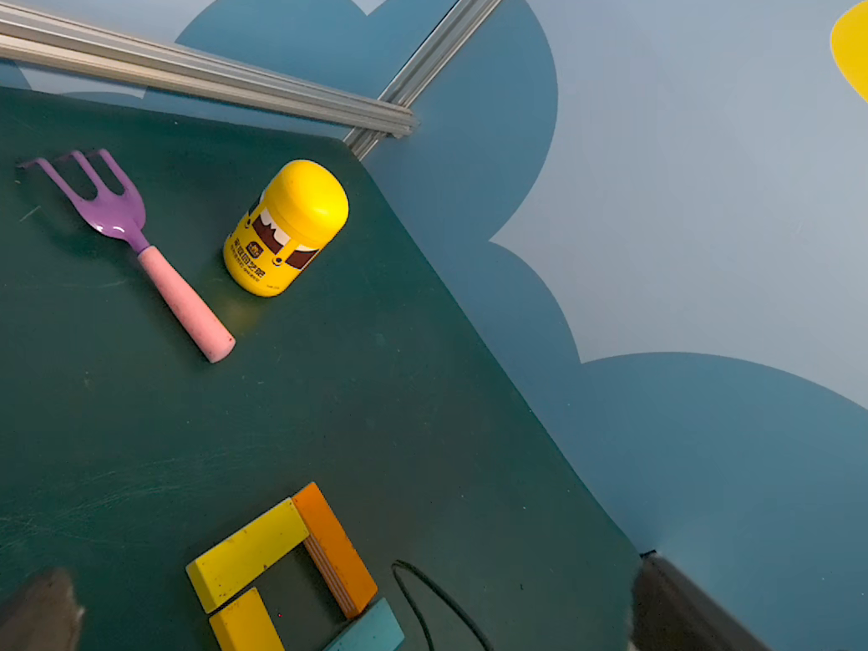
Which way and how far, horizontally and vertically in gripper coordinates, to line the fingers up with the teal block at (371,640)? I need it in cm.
Right 1.2 cm and down 30.5 cm.
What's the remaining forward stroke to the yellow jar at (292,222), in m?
Approx. 0.356 m.
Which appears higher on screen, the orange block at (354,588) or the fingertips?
The fingertips.
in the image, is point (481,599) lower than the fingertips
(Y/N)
Y.
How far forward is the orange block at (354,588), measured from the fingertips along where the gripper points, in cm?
Approx. 18.5 cm.
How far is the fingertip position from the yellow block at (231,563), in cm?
Approx. 29.0 cm.
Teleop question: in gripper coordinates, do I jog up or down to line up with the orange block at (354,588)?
Down.
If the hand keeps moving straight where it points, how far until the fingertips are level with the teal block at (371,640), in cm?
Approx. 16.2 cm.
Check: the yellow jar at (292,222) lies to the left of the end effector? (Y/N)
Y.
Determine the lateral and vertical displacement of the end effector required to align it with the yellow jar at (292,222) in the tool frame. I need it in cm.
Left 5.0 cm and down 10.6 cm.
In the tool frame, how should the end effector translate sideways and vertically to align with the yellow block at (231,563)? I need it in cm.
Left 7.4 cm and down 22.9 cm.
